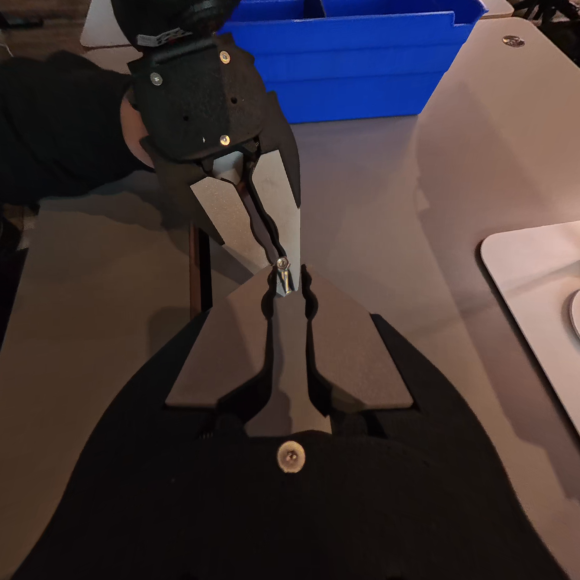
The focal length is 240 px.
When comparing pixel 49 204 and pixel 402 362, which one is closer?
pixel 402 362

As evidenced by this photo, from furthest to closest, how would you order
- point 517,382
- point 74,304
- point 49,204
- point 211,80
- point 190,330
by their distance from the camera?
1. point 49,204
2. point 74,304
3. point 517,382
4. point 211,80
5. point 190,330

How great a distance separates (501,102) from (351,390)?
1.611ft

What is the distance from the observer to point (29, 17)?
75.18 inches

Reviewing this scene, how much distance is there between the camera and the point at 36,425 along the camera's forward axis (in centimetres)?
18.5

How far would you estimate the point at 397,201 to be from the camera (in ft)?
0.90

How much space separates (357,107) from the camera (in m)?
0.31

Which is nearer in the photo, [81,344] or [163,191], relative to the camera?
[81,344]

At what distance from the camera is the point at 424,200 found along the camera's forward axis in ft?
0.90

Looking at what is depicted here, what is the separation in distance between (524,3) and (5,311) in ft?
11.57

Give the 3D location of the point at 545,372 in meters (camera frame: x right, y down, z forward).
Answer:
(0.213, 0.069, 0.203)

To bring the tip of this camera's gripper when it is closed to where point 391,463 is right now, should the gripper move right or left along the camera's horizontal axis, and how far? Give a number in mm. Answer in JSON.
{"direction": "right", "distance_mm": 21}

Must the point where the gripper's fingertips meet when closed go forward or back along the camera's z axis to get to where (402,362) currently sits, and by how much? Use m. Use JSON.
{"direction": "back", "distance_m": 0.077}

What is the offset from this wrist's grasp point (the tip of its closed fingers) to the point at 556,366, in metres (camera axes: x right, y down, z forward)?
(0.223, 0.078, 0.050)

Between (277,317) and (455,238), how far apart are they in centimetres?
20.4

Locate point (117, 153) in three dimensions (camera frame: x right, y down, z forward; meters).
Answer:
(-0.162, -0.128, 0.229)

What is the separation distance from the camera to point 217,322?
90 millimetres

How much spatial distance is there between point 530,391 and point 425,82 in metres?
0.34

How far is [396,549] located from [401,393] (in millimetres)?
34

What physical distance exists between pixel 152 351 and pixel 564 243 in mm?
414

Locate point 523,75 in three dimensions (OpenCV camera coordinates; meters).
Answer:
(0.353, -0.323, 0.367)

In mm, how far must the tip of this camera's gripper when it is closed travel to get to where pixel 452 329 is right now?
168

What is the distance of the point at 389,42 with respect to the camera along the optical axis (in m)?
0.24

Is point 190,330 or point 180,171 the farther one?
point 180,171

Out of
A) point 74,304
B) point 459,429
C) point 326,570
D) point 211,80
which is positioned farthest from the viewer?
point 74,304

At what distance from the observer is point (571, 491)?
173 millimetres

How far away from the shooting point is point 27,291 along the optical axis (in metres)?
0.23
